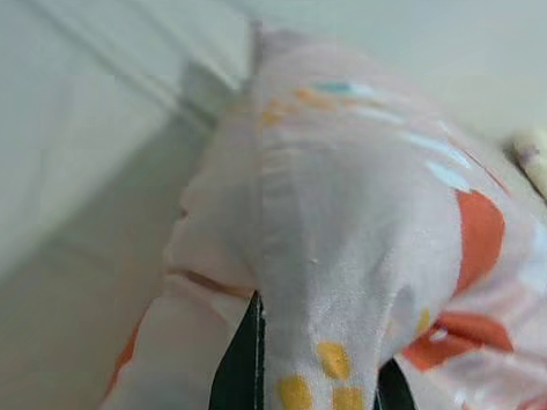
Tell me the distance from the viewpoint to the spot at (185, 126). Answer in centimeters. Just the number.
44.1
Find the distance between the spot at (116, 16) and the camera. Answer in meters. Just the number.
0.523
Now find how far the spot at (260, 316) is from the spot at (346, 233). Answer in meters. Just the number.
0.023
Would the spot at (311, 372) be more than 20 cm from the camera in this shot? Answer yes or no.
no
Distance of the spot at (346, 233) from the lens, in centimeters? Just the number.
8.5
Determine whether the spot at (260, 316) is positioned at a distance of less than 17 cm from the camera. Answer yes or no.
yes
